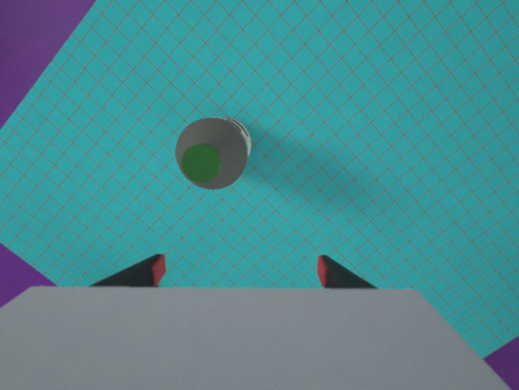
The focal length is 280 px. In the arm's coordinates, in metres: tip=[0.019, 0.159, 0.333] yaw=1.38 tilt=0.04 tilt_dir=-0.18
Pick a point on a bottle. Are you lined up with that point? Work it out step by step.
Bottle: at (207, 157)
Spot straight below the gripper: (254, 168)
Offset right in the image ~ -0.032 m
Offset up in the image ~ 0.041 m
Image right, in the arm's axes = (cos(yaw), sin(yaw)) = (cos(1.38), sin(1.38)) = (0.190, 0.982)
Image up, in the arm's axes = (-sin(yaw), cos(yaw)) = (-0.982, 0.190)
Move = offset right * image right + offset up * image up = -0.032 * (0.190, 0.982) + 0.041 * (-0.982, 0.190) = (-0.046, -0.024) m
Target = tip + move = (0.019, 0.159) + (-0.046, -0.024) = (-0.027, 0.135) m
Distance to move = sqrt((-0.046)**2 + (-0.024)**2) = 0.052 m
Lined up (within 0.02 m)? 0.052 >= 0.02, so no
